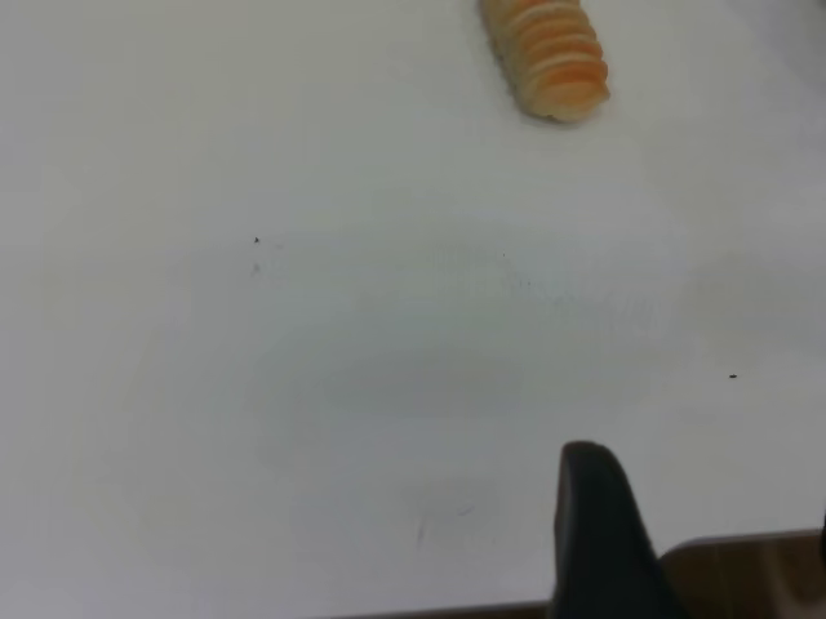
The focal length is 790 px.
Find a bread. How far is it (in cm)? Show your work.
Position in the image: (546, 44)
Endpoints: (505, 71), (594, 32)
Apparent size = sqrt((594 - 505)**2 + (71 - 32)**2) = 97 px
True size ~ 6.3 cm
Distance = focal length * true size / apparent size = 790 * 6.3 / 97 = 51.3 cm
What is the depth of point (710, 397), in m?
0.455
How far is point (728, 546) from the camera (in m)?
0.419
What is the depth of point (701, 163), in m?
0.527
